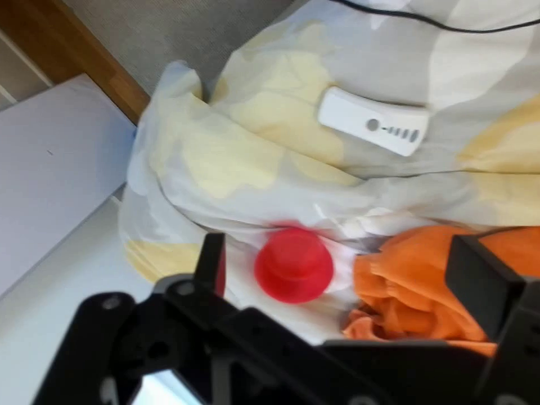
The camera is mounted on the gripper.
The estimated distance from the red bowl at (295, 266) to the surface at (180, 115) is 289 mm.
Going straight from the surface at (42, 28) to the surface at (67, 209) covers 684 mm.
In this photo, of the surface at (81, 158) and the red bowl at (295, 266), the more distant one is the surface at (81, 158).
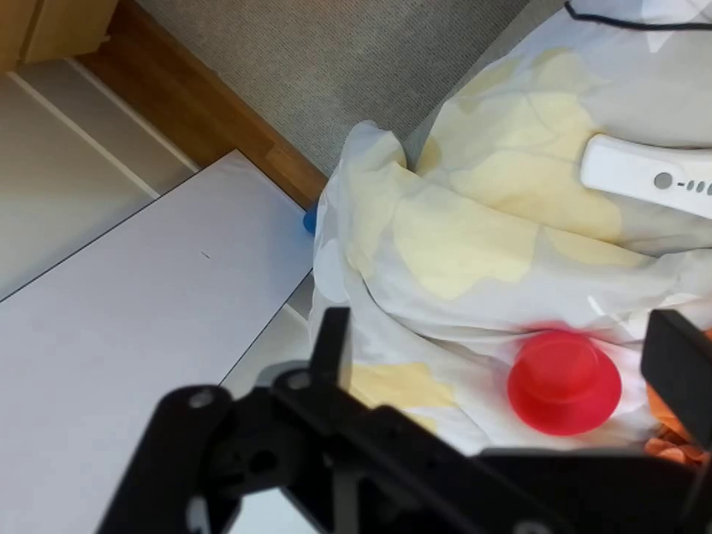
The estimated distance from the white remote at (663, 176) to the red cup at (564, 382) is 251 mm.
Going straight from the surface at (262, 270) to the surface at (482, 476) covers 1213 mm.
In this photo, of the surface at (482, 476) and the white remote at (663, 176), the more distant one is the white remote at (663, 176).
